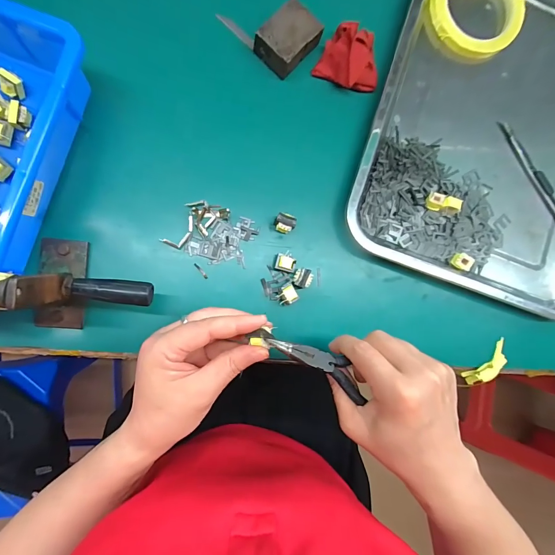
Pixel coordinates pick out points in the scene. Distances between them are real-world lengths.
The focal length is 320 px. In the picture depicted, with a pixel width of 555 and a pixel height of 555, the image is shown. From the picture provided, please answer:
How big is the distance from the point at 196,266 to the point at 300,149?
16.6 cm

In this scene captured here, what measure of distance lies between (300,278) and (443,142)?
221mm

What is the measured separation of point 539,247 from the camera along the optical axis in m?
0.39

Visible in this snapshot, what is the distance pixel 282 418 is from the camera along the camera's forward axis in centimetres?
40.8

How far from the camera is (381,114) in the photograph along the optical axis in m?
0.33

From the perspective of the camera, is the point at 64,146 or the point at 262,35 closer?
the point at 64,146

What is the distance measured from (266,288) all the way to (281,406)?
0.18m

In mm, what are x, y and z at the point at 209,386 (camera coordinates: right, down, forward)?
(-50, 79, 231)

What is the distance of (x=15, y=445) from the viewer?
0.49m

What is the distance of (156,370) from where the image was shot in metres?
0.22

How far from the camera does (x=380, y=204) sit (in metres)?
0.34

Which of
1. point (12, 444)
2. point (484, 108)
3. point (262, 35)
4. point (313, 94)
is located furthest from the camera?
point (12, 444)

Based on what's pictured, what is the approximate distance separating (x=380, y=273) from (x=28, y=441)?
61.4 centimetres

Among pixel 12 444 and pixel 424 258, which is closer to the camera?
pixel 424 258

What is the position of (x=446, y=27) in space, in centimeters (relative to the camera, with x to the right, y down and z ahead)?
(17.9, -26.9, 35.8)

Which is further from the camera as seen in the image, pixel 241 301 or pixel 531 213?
pixel 531 213

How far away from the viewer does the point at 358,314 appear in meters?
0.34

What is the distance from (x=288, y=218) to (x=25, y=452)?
57.7 cm

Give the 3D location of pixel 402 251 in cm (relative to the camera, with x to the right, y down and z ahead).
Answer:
(12.9, -2.7, 34.8)

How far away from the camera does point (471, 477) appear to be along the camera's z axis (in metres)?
0.25

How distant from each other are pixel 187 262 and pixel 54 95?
0.540ft

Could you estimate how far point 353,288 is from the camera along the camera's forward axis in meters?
0.34

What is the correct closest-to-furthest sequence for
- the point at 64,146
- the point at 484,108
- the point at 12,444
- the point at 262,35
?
the point at 64,146
the point at 262,35
the point at 484,108
the point at 12,444
